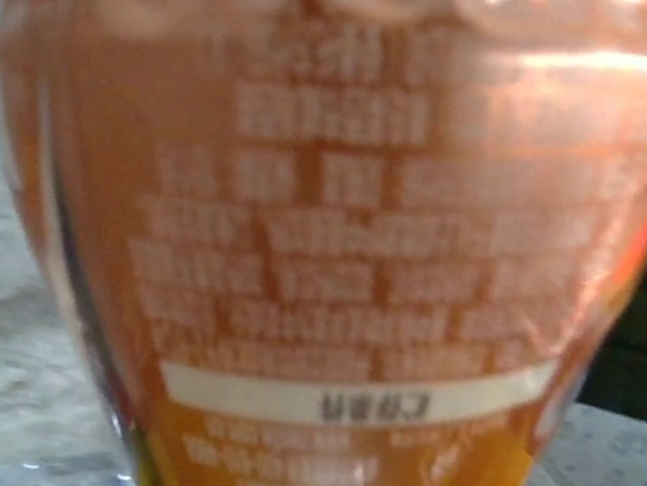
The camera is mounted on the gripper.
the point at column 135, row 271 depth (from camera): 0.053 m
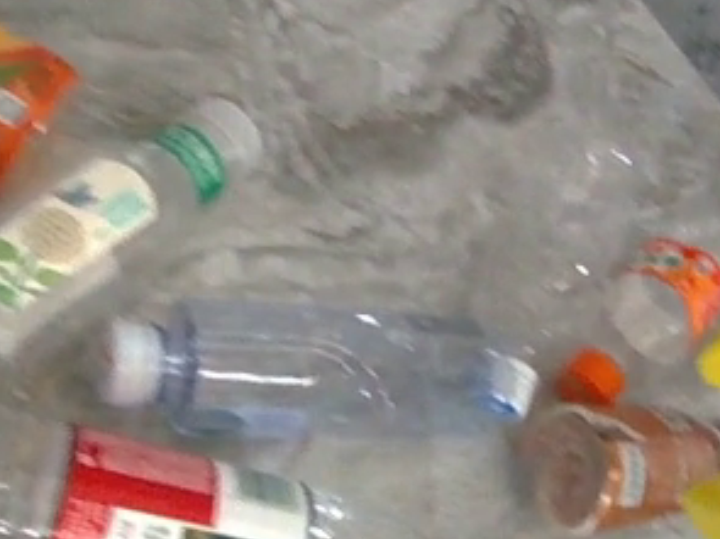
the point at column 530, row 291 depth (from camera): 0.540 m
